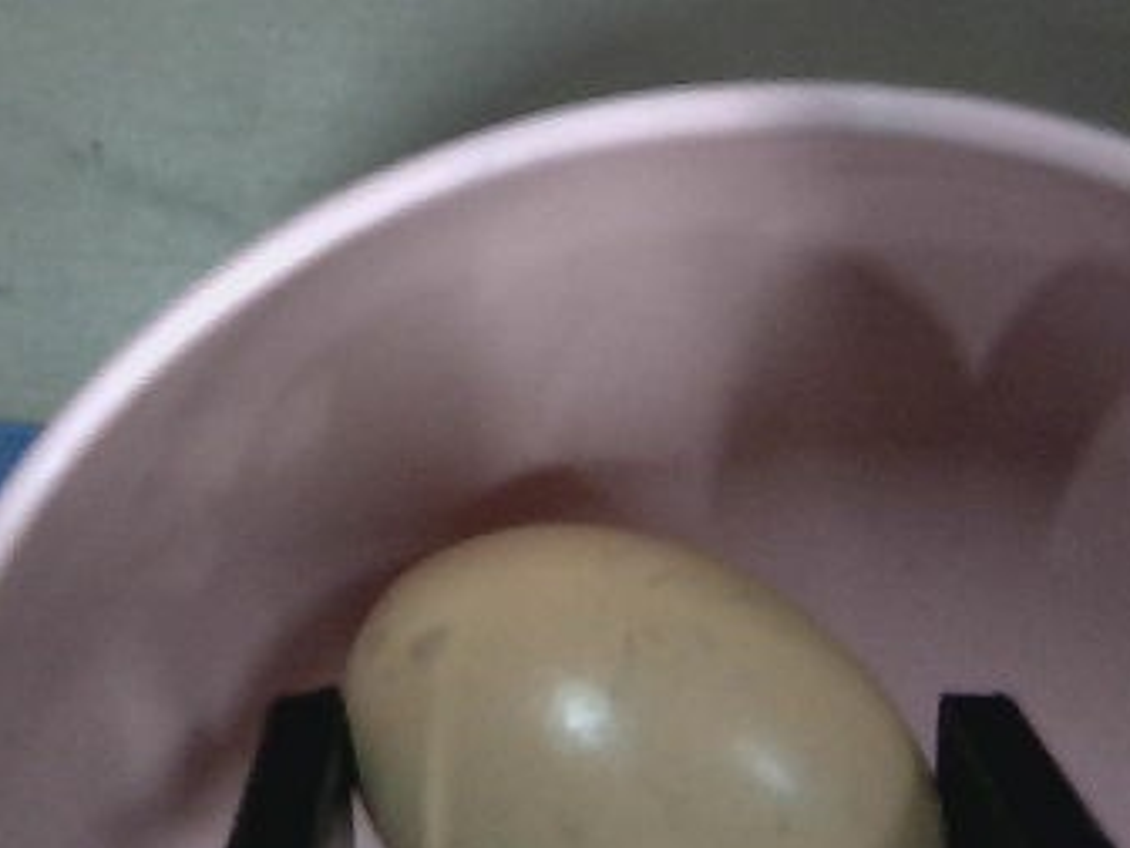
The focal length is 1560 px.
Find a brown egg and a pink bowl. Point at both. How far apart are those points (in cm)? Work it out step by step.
Brown egg: pixel (654, 792), depth ≈ 13.2 cm
Pink bowl: pixel (1087, 439), depth ≈ 14.6 cm
Gap in the image plane ≈ 5.0 cm
Depth gap = 14.6 - 13.2 = 1.4 cm
Straight-line distance = √(gap in the image plane² + depth gap²) = √(5.0² + 1.4²) = 5.2 cm
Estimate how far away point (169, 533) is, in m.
0.137
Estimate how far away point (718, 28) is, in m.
0.158
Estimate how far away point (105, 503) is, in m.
0.122
